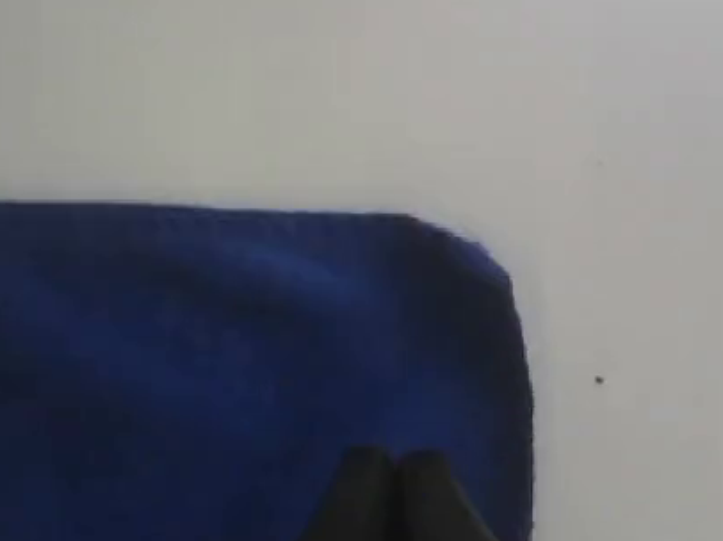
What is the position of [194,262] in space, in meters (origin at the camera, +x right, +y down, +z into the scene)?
(-0.032, -0.002, 0.171)

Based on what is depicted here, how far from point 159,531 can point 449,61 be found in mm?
110

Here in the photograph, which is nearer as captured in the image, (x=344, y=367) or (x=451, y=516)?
(x=451, y=516)

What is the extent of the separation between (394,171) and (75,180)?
0.06 m

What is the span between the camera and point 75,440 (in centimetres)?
16.7

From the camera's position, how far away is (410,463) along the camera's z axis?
0.11 meters

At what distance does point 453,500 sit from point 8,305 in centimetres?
10.3

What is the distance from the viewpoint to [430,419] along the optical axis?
17.7 cm

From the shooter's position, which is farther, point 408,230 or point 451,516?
point 408,230

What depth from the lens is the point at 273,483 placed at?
0.564 feet

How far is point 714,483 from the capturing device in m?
0.19

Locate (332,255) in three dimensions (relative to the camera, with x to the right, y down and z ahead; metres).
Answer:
(-0.006, -0.003, 0.176)

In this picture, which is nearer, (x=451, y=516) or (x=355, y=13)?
(x=451, y=516)

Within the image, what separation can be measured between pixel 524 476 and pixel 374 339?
0.139ft

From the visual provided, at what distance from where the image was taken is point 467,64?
0.602 feet

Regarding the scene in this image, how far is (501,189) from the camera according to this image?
184 millimetres

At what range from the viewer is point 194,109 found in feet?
0.57

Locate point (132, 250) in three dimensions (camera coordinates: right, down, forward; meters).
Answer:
(-0.044, -0.004, 0.170)

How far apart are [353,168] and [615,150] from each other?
0.06 meters

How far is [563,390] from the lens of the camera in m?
0.18

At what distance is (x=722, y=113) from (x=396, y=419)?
0.324ft
